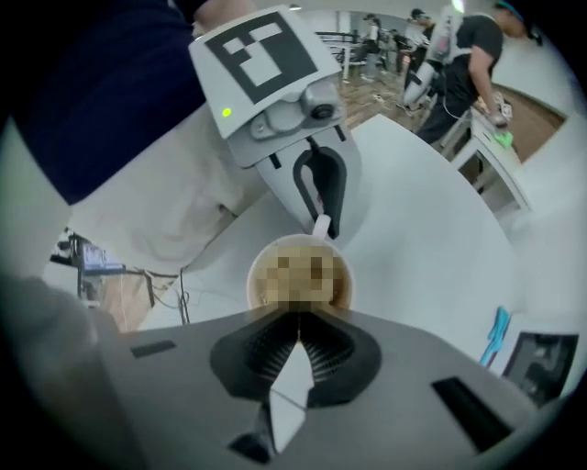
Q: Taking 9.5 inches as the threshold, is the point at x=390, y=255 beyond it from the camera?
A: no
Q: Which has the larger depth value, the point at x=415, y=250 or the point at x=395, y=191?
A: the point at x=395, y=191
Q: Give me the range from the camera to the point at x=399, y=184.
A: ~8.4 inches
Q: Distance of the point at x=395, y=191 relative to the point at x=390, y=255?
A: ~4.7 inches
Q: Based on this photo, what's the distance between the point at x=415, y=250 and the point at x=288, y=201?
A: ~8.2 inches
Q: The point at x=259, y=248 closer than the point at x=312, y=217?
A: no
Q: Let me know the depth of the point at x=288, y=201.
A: ~4.7 inches
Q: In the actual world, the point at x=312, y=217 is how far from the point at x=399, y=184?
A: ~8.2 inches
